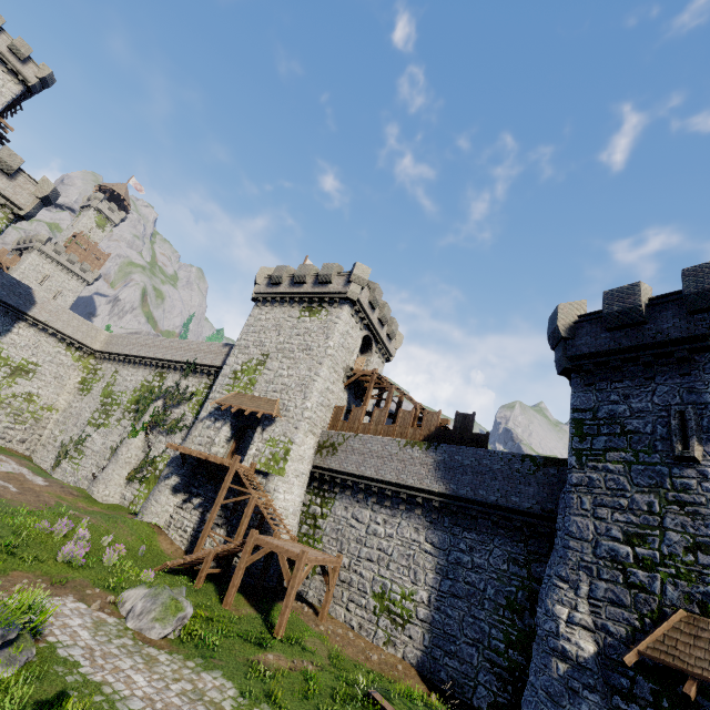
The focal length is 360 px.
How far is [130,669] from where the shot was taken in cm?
987

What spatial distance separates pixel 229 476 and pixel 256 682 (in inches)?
470

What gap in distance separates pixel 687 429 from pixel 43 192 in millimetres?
46041

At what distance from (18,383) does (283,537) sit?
36378mm

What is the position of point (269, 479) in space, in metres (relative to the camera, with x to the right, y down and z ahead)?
(-5.54, 8.05, 22.89)

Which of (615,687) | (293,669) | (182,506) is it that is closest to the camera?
(615,687)

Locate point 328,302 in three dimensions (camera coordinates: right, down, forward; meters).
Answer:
(-2.12, -4.28, 28.86)

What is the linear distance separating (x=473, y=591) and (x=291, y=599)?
26.2ft

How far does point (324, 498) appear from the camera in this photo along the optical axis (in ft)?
76.4

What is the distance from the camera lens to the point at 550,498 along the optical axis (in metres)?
15.4

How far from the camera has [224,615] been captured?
15.4 m

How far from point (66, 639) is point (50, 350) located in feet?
132

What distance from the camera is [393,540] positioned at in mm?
19125

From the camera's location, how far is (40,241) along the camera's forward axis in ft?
215

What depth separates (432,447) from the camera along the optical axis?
1997cm

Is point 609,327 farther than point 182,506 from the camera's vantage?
No

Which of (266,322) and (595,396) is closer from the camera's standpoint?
(595,396)

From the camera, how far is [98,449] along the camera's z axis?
115 feet

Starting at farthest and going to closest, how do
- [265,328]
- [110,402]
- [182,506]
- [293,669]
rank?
[110,402], [265,328], [182,506], [293,669]

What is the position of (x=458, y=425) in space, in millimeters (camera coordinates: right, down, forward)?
(5962, 4049, 20406)

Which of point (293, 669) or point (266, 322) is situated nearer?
point (293, 669)

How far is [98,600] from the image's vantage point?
13102mm

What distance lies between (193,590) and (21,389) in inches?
1411
